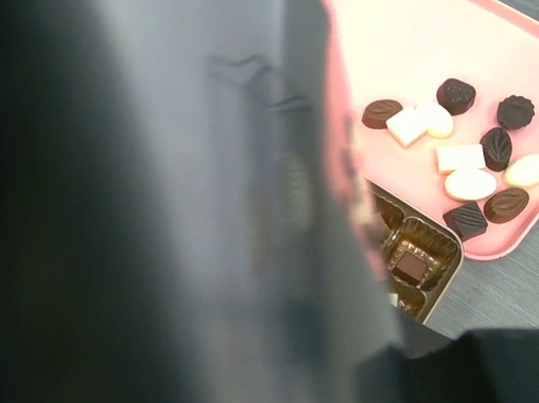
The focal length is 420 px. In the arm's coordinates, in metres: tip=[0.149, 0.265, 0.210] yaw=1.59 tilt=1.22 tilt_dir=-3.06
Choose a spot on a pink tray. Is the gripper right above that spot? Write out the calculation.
Pink tray: pixel (413, 29)
Where the gripper would land: (326, 321)
Error right in the picture ≈ 0.091 m
Error up in the picture ≈ 0.274 m
Picture right, in the arm's axes = (cos(yaw), sin(yaw)) = (cos(1.59), sin(1.59)) = (-0.019, 1.000)
Picture up, in the arm's axes = (-sin(yaw), cos(yaw)) = (-1.000, -0.019)
Move = error right × picture right + error up × picture up = 0.091 × (-0.019, 1.000) + 0.274 × (-1.000, -0.019) = (-0.276, 0.086) m
Goal = tip + move = (0.149, 0.265) + (-0.276, 0.086) = (-0.127, 0.351) m
Distance to move = √((-0.276)² + 0.086²) = 0.289 m
Lined up (within 0.02 m)? 0.289 ≥ 0.02, so no
